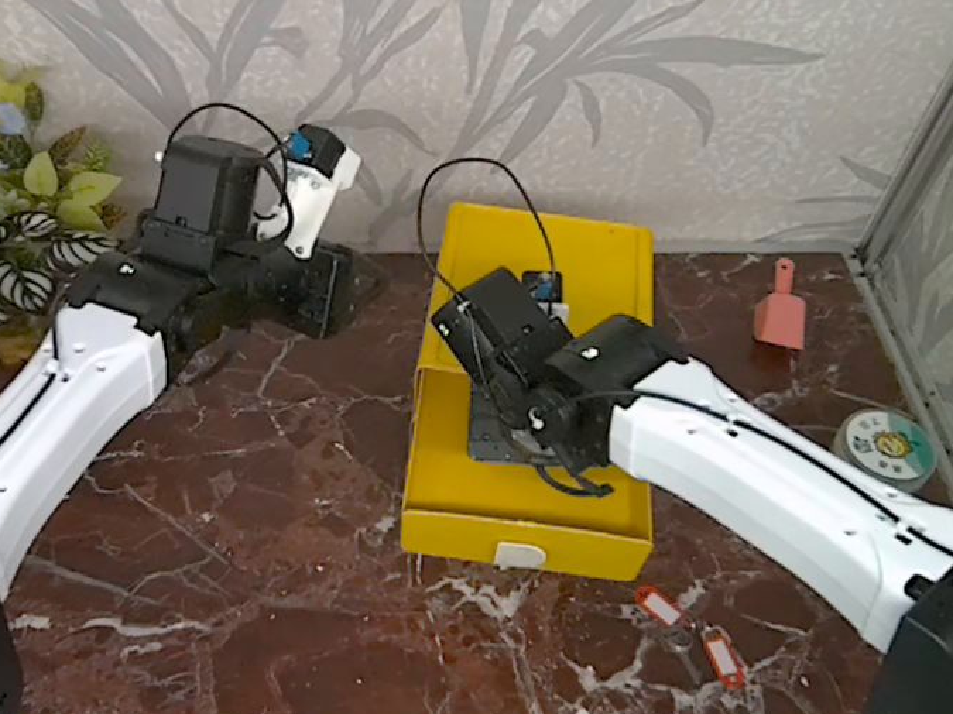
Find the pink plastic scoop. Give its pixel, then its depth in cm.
(780, 318), 115.6 cm
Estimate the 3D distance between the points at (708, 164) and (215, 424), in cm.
63.6
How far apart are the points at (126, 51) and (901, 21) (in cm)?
78.5
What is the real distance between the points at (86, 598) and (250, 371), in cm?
29.5
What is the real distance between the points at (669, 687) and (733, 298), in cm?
48.6
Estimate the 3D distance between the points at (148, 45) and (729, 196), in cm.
68.7
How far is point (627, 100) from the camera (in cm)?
112.3
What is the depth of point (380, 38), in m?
1.065
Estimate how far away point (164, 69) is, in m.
1.087
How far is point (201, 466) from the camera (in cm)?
104.8
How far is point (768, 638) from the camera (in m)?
0.933
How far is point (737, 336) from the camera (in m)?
1.156
